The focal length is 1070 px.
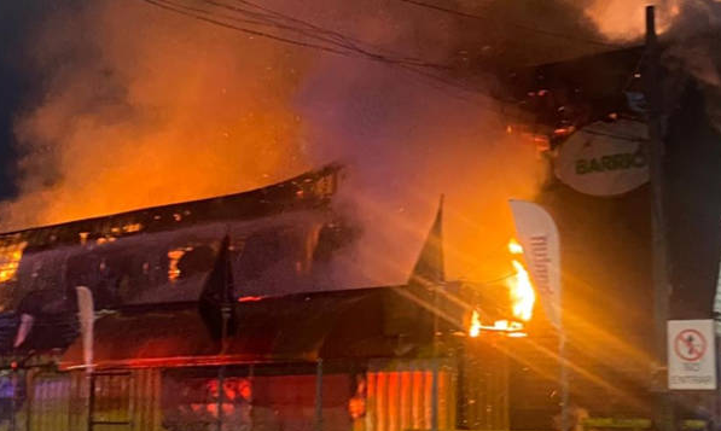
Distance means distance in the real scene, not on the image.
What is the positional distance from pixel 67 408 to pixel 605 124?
11340mm

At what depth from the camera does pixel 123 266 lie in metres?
22.8

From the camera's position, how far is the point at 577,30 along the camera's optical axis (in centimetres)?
1877

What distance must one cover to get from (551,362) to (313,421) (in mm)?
3932

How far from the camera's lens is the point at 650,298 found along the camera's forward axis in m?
16.1

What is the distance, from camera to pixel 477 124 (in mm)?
19169

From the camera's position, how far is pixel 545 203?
17.4 meters

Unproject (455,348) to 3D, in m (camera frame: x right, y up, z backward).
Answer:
(1.42, -1.98, -15.91)

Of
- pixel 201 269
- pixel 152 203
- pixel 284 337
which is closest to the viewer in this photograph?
pixel 284 337

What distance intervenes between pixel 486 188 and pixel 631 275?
3.35 metres

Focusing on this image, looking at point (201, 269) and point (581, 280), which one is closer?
point (581, 280)

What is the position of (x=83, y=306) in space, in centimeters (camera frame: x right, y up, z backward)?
(-508, -167, -2001)

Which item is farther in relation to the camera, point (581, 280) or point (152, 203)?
point (152, 203)

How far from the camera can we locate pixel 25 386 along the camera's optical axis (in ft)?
70.1

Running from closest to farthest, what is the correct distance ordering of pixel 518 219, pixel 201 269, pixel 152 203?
pixel 518 219
pixel 201 269
pixel 152 203

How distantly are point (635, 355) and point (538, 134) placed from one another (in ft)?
13.2

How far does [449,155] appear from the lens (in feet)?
64.0

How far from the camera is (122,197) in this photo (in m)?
28.5

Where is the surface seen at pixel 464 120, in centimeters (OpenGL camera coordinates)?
(189, 173, -1943)

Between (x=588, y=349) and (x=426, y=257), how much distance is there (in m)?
2.90

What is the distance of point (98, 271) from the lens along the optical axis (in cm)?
2330

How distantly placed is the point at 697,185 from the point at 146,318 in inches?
401
